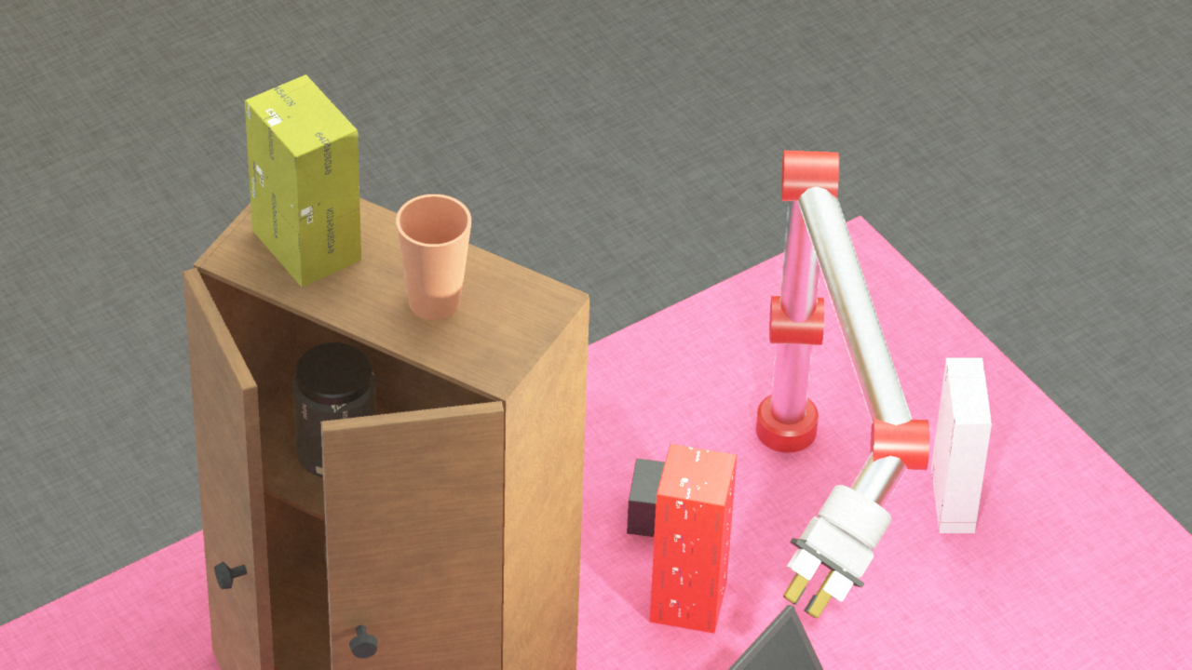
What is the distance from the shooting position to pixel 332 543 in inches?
134.93

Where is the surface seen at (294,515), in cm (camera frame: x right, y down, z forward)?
(-32.2, 19.3, 389.4)

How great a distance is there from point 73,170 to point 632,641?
1676 mm

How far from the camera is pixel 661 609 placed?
3.887 meters

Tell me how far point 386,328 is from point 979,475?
2.702 feet

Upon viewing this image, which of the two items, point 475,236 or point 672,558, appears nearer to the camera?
point 672,558

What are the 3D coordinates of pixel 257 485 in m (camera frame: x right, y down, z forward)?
(-0.320, 0.142, 3.447)

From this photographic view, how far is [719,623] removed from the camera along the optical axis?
390.9 centimetres

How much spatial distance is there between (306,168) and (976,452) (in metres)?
0.927

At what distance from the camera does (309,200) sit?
336.7 cm

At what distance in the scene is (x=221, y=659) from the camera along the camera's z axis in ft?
12.561

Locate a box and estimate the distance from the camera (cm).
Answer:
(960,445), 390.1 cm

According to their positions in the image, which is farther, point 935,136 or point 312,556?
point 935,136

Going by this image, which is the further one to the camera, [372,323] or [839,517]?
[839,517]

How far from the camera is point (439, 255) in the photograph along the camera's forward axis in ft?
10.962

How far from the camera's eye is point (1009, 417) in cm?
412.9

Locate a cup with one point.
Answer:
(434, 253)

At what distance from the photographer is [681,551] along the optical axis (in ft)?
12.513

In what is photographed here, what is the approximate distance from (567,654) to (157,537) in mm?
1124
